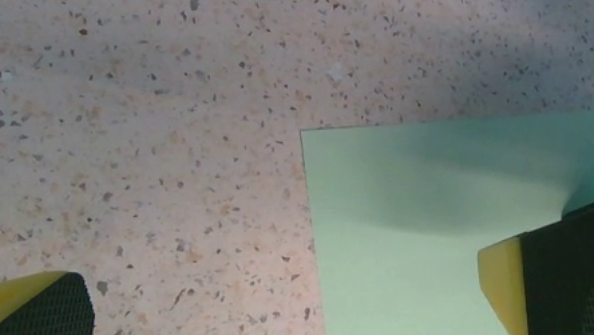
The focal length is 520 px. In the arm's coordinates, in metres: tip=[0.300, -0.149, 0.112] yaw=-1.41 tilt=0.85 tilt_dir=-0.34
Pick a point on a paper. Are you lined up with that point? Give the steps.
Paper: pixel (408, 200)
Spot straight below the gripper: (200, 272)
Gap right in the picture ≈ 0.088 m
Gap up in the picture ≈ 0.027 m
Picture right, in the arm's axes = (cos(yaw), sin(yaw)) = (cos(-1.41), sin(-1.41)) = (0.160, -0.987)
Picture up, in the arm's axes = (-sin(yaw), cos(yaw)) = (0.987, 0.160)
Move = gap right × picture right + gap up × picture up = 0.088 × (0.160, -0.987) + 0.027 × (0.987, 0.160) = (0.041, -0.083) m
Goal = tip + move = (0.300, -0.149) + (0.041, -0.083) = (0.341, -0.232) m
Distance to move = √(0.041² + (-0.083)²) = 0.093 m
Lined up (within 0.02 m)? 0.093 ≥ 0.02, so no
